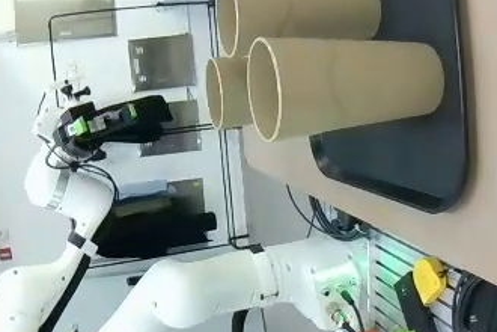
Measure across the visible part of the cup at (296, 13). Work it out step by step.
Actual size ≈ 16.9 cm
Edges: (217, 13), (380, 13)
Size in pixels = 380 - 217 = 163 px
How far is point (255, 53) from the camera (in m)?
0.457
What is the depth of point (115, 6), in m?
4.099
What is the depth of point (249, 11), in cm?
48.1
